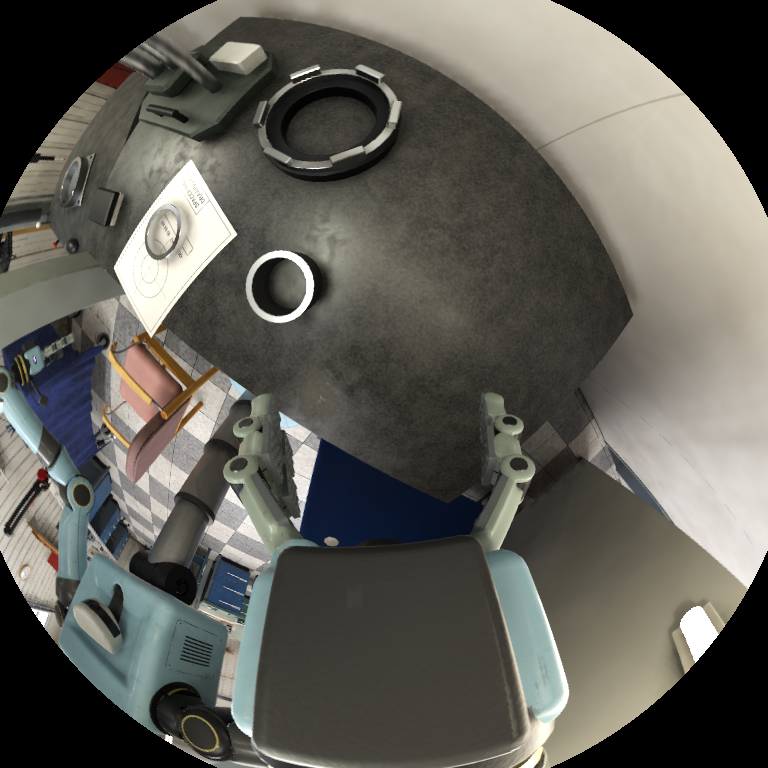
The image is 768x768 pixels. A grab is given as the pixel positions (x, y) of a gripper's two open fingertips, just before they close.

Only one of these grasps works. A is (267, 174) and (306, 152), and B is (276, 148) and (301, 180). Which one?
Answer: A

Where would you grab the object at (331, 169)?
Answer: [[349, 144], [361, 178]]

